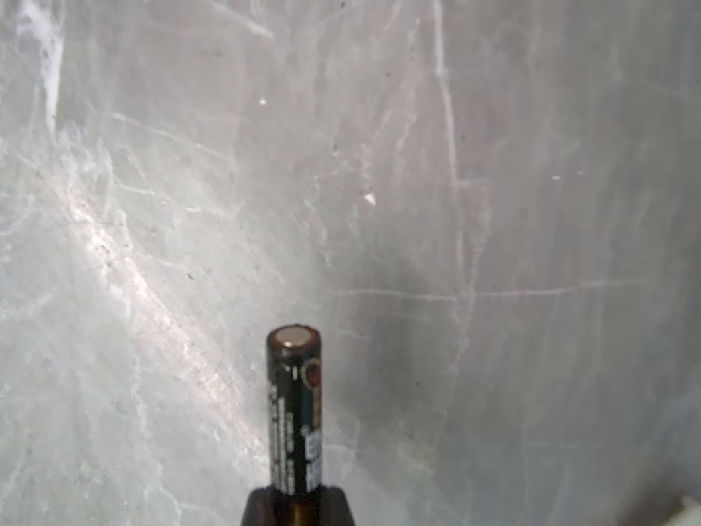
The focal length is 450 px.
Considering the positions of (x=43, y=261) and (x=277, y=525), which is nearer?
(x=277, y=525)

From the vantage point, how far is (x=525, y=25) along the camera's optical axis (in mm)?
113

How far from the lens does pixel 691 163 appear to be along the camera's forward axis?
120 millimetres

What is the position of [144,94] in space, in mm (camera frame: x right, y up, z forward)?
(-54, 41, 113)

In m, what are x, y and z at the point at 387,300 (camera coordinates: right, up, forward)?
(0.009, -0.009, 0.123)

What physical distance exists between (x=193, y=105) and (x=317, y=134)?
3.3 cm

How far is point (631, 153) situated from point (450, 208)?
46 millimetres

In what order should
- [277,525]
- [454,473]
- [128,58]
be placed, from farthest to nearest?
1. [454,473]
2. [128,58]
3. [277,525]

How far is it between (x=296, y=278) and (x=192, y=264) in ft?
0.095

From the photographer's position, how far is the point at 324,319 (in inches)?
4.85

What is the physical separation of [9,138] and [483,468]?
0.510 feet

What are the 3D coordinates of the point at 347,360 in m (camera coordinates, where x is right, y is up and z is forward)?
(-0.002, -0.025, 0.125)

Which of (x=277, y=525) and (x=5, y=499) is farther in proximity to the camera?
(x=5, y=499)

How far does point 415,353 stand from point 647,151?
2.94 inches

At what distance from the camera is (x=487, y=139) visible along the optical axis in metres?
0.117

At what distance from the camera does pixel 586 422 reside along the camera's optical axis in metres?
0.130

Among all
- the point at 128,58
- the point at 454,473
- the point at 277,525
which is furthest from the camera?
the point at 454,473

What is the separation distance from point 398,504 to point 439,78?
11.0 centimetres

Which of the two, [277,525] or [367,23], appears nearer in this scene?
[277,525]

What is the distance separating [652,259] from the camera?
12.3 centimetres

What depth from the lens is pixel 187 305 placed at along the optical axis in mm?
122

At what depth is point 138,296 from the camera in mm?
121

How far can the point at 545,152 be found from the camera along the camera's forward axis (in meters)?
0.118
